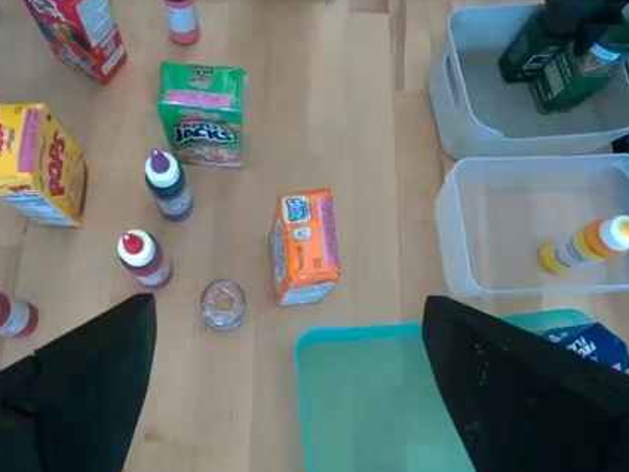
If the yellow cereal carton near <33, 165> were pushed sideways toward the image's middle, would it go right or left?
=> Right
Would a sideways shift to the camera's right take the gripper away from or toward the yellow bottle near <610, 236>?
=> Toward
